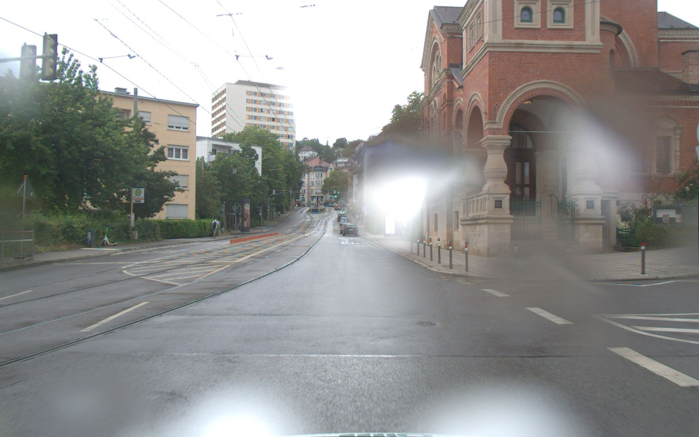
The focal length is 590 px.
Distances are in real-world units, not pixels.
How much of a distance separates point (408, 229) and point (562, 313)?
4317 cm

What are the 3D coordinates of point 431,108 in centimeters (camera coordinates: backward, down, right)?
(-3620, -623, 473)

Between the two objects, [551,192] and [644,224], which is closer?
[644,224]

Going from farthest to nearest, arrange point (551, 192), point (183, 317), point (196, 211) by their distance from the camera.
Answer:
point (196, 211) > point (551, 192) > point (183, 317)

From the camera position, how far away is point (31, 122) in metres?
31.9

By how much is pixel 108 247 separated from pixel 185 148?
96.5 feet

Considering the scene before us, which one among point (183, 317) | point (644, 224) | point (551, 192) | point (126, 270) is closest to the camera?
point (183, 317)

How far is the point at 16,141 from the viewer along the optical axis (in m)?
31.5

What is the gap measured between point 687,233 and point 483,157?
8896 millimetres

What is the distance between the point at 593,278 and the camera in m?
14.7

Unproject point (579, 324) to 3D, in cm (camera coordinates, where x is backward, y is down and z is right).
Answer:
(-805, 143, 308)

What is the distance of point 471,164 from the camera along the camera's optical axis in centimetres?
2675

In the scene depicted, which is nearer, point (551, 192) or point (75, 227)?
point (551, 192)

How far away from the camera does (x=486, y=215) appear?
2279cm

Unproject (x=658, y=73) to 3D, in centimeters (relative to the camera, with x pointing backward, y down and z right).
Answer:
(-3051, -701, 1573)

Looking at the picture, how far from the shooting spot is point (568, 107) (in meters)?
23.5

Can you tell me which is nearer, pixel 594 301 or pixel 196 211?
pixel 594 301

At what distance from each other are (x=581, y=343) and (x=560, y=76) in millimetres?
18275

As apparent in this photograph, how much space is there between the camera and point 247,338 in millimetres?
7270

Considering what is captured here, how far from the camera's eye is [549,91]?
75.8ft

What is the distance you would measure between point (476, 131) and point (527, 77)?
13.2 feet

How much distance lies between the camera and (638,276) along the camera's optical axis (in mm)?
14506

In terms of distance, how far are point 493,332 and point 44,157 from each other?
3163cm
